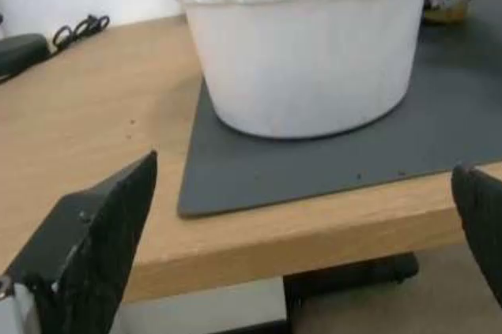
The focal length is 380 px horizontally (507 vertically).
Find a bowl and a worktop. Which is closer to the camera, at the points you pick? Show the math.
Bowl: at (305, 57), depth ≈ 26.6 cm
Worktop: at (13, 160), depth ≈ 36.2 cm
Depths: 26.6 < 36.2
Answer: bowl
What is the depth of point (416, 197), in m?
0.238
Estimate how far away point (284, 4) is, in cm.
24.8
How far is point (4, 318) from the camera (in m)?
0.065
